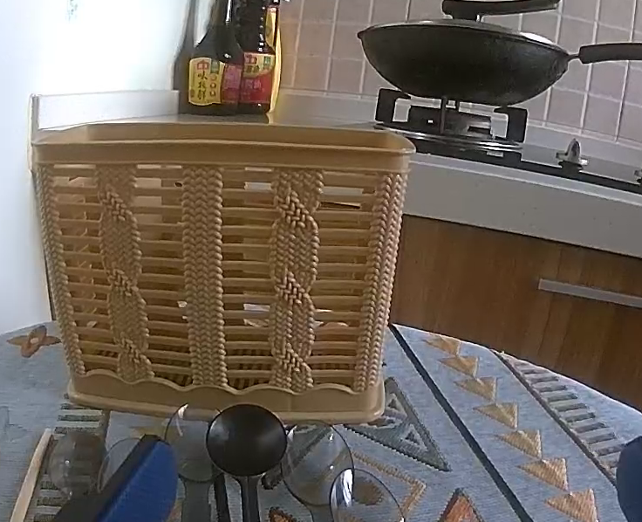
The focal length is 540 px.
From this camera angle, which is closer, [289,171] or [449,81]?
[289,171]

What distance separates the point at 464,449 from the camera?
0.251 meters

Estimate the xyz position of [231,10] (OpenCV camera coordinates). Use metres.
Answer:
(-0.163, -0.428, 0.851)

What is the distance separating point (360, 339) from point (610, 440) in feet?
0.491

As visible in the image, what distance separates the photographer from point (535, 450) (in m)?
0.248

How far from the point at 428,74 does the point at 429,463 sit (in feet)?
1.794

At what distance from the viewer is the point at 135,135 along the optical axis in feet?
0.907

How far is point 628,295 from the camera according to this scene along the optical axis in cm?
44.8

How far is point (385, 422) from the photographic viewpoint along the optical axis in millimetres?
273

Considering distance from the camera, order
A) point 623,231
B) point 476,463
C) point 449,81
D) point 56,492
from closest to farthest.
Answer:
point 56,492 < point 476,463 < point 623,231 < point 449,81

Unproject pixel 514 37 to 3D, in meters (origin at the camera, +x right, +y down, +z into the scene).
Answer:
(0.222, -0.272, 0.581)

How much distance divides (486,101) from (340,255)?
0.530 m

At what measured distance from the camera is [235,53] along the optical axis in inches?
34.03

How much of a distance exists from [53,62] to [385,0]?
2.095 feet

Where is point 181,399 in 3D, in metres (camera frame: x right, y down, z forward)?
(-0.073, 0.070, 0.267)

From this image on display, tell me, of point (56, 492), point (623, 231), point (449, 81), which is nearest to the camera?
point (56, 492)

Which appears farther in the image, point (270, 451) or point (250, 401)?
point (250, 401)

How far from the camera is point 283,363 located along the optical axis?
25.9 cm

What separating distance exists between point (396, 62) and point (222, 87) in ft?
1.017

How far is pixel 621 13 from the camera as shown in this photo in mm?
832

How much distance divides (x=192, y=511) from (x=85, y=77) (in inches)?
25.08

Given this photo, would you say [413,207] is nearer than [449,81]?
Yes

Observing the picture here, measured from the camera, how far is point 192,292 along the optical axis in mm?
247
